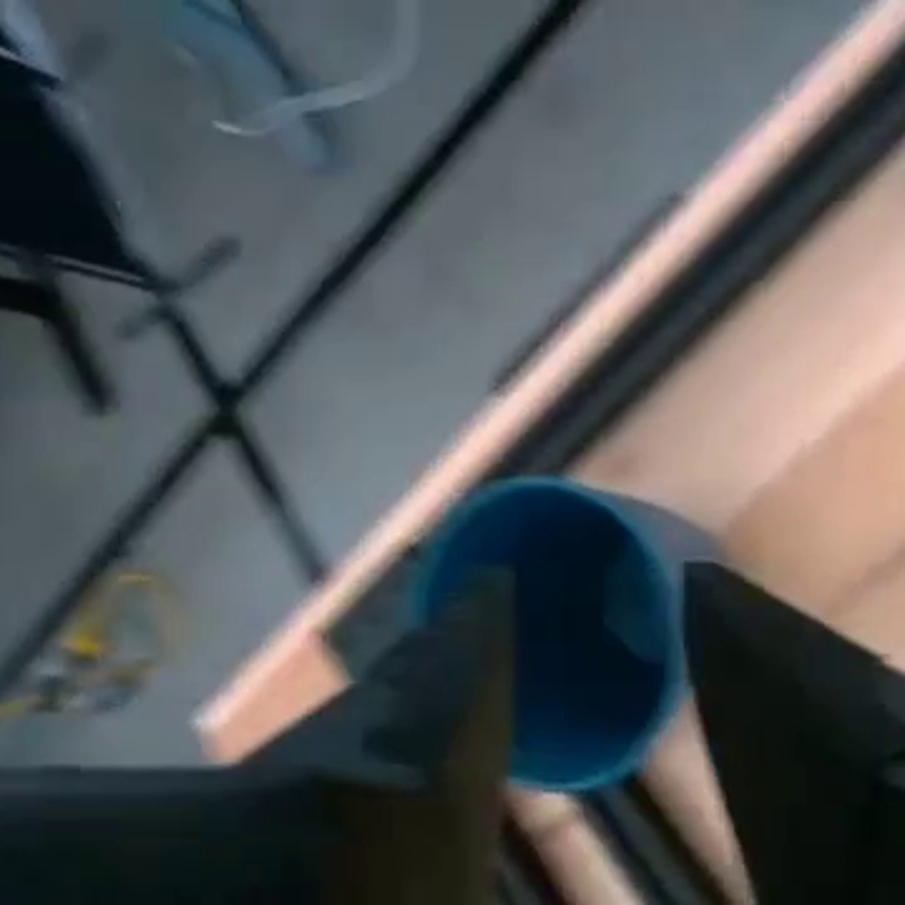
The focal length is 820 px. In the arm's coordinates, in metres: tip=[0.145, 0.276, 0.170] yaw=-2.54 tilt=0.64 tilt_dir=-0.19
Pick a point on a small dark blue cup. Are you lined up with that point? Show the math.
Small dark blue cup: pixel (561, 627)
Going straight down, the gripper lands at: (818, 561)
Gap right in the picture: about -0.081 m
Gap up in the picture: about -0.022 m
Picture right, in the arm's axes = (cos(yaw), sin(yaw)) = (cos(-2.54), sin(-2.54)) = (-0.824, -0.566)
Picture up, in the arm's axes = (-sin(yaw), cos(yaw)) = (0.566, -0.824)
Move = gap right * picture right + gap up * picture up = -0.081 * (-0.824, -0.566) + (-0.022) * (0.566, -0.824) = (0.054, 0.064) m
Target = tip + move = (0.145, 0.276) + (0.054, 0.064) = (0.199, 0.340) m
Length of the move = sqrt(0.054^2 + 0.064^2) = 0.084 m
Lined up (within 0.02 m)? 0.084 >= 0.02, so no
